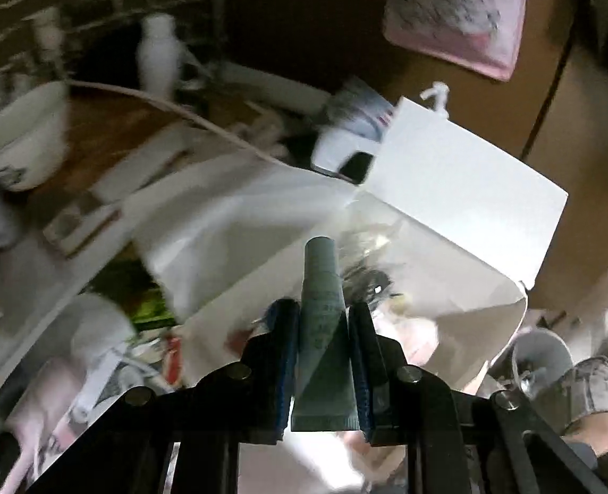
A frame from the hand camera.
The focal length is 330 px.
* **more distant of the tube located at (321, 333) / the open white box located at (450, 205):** The open white box
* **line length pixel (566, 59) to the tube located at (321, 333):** 45.1 cm
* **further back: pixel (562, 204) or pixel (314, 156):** Pixel (314, 156)
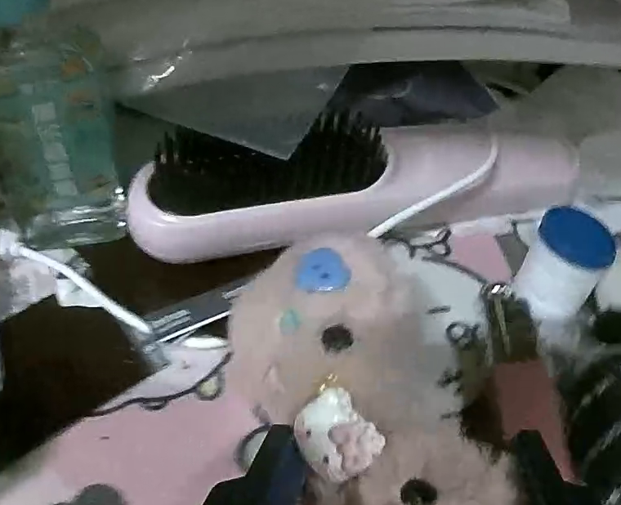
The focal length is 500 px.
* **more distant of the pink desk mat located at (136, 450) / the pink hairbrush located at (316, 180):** The pink hairbrush
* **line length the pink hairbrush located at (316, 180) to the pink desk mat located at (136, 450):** 10.7 cm
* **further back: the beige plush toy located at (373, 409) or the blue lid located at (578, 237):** The blue lid
